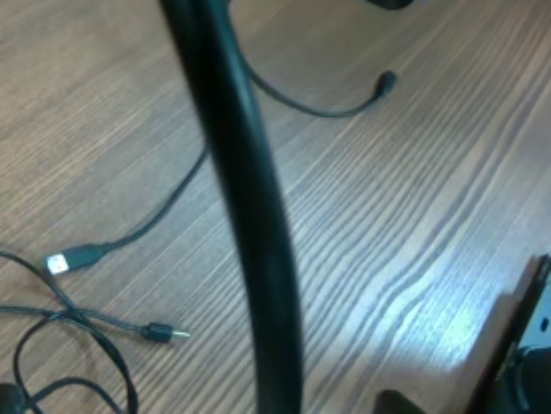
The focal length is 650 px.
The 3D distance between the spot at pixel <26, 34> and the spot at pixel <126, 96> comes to 8.8 centimetres.
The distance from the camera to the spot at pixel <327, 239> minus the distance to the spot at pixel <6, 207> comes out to 11.6 centimetres.
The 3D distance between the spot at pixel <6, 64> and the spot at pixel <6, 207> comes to 11.2 centimetres.
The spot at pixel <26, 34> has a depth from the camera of 46.9 centimetres.
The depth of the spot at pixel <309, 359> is 48.7 centimetres.
